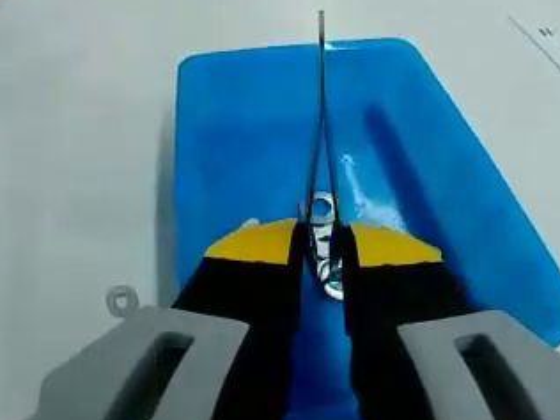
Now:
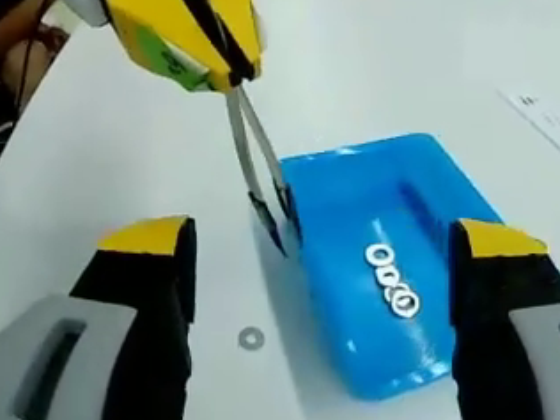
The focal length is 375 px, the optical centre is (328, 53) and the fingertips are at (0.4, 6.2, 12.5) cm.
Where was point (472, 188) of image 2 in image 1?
[456, 113]
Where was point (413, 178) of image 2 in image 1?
[382, 94]
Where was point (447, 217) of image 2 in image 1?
[419, 152]
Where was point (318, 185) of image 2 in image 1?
[264, 84]
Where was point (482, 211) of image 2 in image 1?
[466, 143]
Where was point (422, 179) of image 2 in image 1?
[393, 96]
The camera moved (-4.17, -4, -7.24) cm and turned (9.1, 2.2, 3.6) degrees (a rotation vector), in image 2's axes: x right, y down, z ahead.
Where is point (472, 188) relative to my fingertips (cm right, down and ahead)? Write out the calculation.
Same point in image 1: (456, 113)
Lens distortion: too large to triangulate
Estimated depth ≈ 22.3 cm
Right of the camera ≈ 9.5 cm
Down from the camera ≈ 8.9 cm
Offset = (right, down, depth) - fingertips = (9.5, 8.9, 22.3) - (0.4, 6.2, 12.5) = (9.1, 2.7, 9.8) cm
If I closed now, would that point be between the fingertips? no
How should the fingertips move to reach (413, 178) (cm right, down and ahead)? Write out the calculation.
Same point in image 1: (382, 94)
Lens distortion: too large to triangulate
Estimated depth ≈ 28.1 cm
Right of the camera ≈ 6.8 cm
Down from the camera ≈ 9.9 cm
Offset = (right, down, depth) - fingertips = (6.8, 9.9, 28.1) - (0.4, 6.2, 12.5) = (6.4, 3.7, 15.6) cm
If I closed now, would that point be between the fingertips? no
